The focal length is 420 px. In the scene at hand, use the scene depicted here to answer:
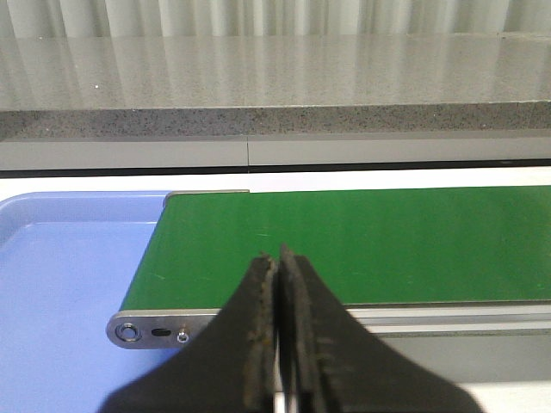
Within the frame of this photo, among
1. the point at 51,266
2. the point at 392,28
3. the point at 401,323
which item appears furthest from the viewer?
the point at 392,28

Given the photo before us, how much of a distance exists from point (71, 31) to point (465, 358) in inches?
43.98

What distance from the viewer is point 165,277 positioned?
0.945 ft

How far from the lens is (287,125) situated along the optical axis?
0.552 m

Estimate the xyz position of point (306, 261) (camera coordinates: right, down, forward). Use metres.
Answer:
(0.008, 0.020, 0.114)

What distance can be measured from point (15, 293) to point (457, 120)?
0.527m

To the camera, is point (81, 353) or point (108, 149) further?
point (108, 149)

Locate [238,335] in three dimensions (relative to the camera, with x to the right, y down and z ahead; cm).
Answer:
(-0.7, 2.7, 7.6)

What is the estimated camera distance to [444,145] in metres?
0.577

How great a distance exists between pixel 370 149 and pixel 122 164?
342 millimetres

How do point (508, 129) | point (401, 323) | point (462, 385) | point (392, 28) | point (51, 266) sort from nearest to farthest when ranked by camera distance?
point (401, 323) < point (462, 385) < point (51, 266) < point (508, 129) < point (392, 28)

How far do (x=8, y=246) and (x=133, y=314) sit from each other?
255 mm

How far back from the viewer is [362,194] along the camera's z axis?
1.254 ft

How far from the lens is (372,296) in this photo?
0.268m

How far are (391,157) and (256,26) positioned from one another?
0.614 m

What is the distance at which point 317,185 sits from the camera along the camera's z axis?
1.761 feet

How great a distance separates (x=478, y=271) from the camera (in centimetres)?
28.6

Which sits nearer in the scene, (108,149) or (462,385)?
(462,385)

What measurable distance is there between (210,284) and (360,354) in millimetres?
222

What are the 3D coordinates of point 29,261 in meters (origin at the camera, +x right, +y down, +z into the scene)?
(-0.237, 0.072, 0.409)

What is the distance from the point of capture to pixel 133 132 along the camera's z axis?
1.827 feet

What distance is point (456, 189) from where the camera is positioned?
1.260 feet

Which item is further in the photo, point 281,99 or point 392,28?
point 392,28
